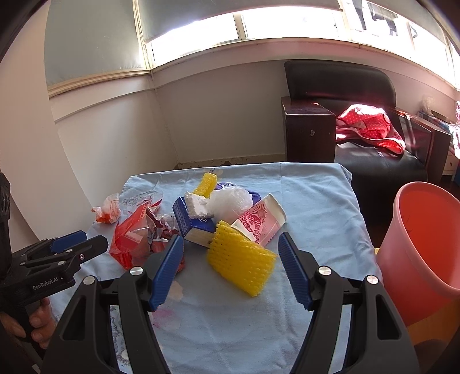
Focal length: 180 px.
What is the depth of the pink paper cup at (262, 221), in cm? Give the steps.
True size ≈ 4.9 cm
Endpoints: (249, 208), (275, 234)
Size in the image = √((275 − 249)² + (234 − 208)²) = 37 px
Depth = focal length × true size ÷ size in the image = 180 × 4.9 ÷ 37 = 23.8 cm
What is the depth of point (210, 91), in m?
1.144
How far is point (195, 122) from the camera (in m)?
1.317
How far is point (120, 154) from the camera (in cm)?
93.1
